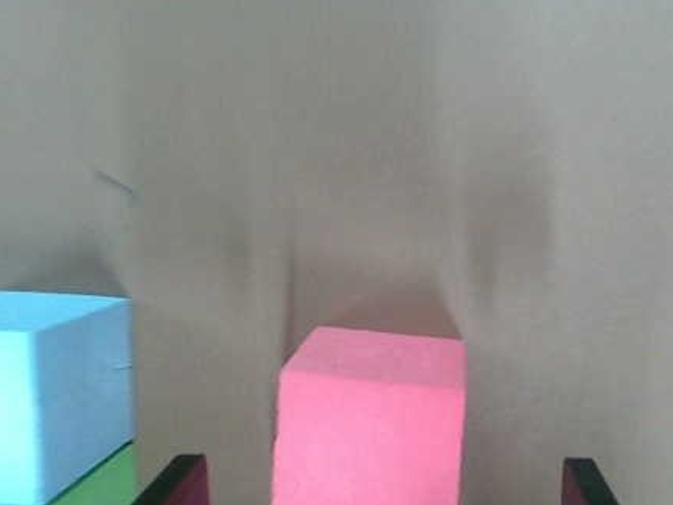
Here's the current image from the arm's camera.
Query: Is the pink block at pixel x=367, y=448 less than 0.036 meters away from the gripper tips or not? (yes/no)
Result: Yes
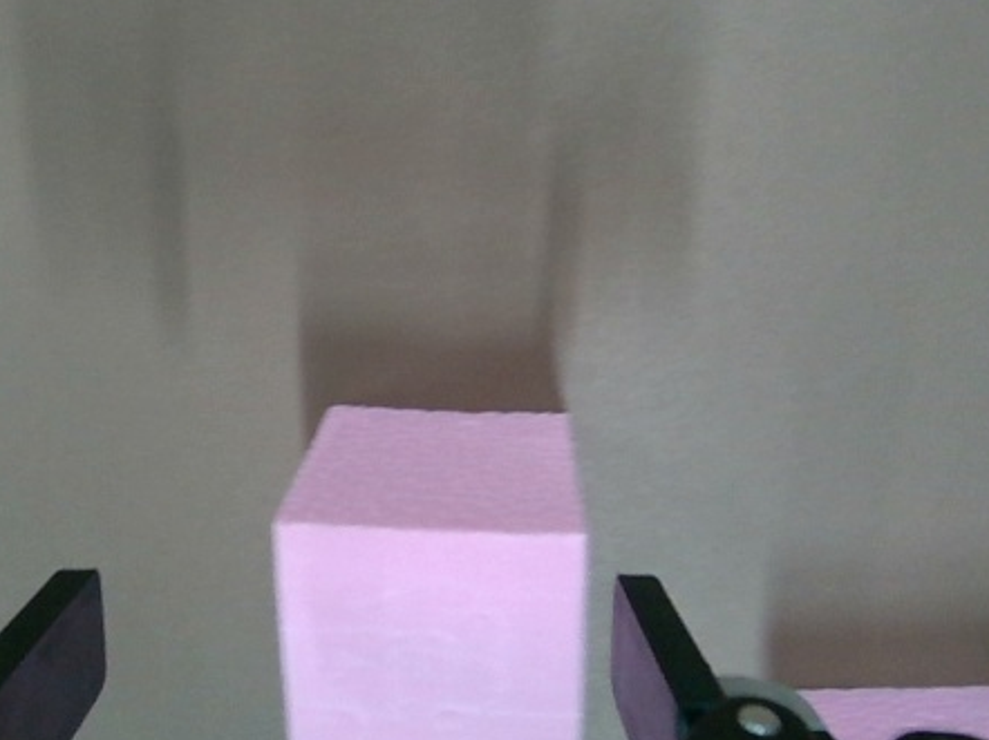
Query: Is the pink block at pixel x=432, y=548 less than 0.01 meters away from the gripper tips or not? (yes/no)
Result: No
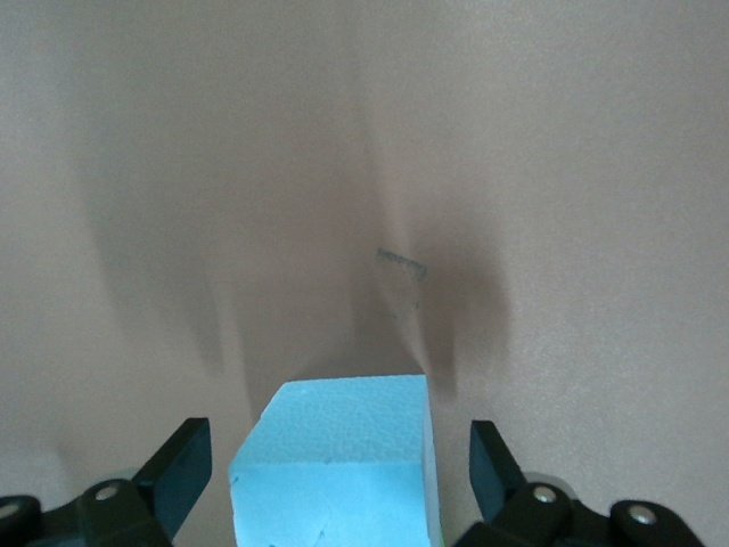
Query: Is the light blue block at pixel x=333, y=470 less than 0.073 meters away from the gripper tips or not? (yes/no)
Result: Yes
